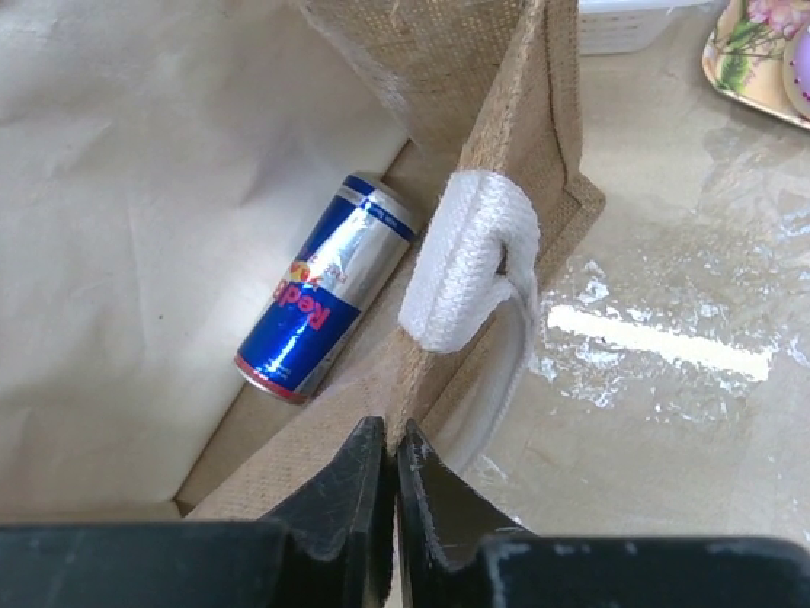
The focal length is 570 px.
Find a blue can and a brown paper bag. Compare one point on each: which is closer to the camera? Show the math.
Blue can: at (364, 232), depth ≈ 31.8 cm
Brown paper bag: at (429, 54), depth ≈ 15.4 cm
Compare the depths: 15.4 < 31.8
Closer: brown paper bag
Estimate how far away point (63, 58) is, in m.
0.221
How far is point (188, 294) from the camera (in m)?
0.326
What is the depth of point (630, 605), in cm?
3.1
